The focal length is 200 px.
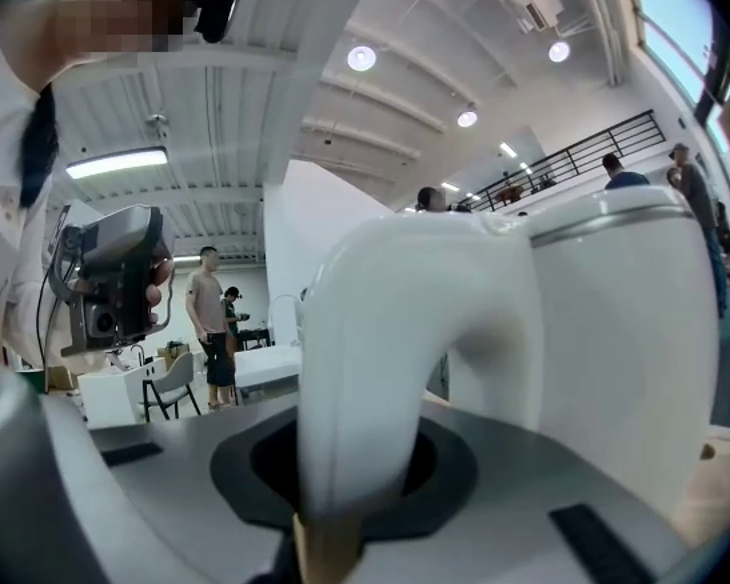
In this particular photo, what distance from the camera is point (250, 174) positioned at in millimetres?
2148

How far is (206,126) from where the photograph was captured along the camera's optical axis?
125.8 cm

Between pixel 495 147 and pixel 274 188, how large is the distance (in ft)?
20.765

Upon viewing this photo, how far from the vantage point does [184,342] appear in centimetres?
377.9

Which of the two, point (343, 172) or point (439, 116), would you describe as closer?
point (439, 116)

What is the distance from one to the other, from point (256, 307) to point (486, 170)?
26.582 feet

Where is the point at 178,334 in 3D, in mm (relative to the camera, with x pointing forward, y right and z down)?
(3703, -4530, 1057)

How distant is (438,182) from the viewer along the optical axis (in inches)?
238.71

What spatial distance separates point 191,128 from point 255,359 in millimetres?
2246

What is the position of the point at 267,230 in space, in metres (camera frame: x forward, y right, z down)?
(2.182, -1.155, -0.747)

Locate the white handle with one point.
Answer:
(370, 351)

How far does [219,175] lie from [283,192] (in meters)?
0.896

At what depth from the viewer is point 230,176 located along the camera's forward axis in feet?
6.801

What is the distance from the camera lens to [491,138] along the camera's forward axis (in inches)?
174.39

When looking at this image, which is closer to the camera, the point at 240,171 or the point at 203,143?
the point at 203,143

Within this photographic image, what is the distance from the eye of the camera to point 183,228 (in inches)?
110.76

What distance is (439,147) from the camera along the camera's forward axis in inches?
222.93
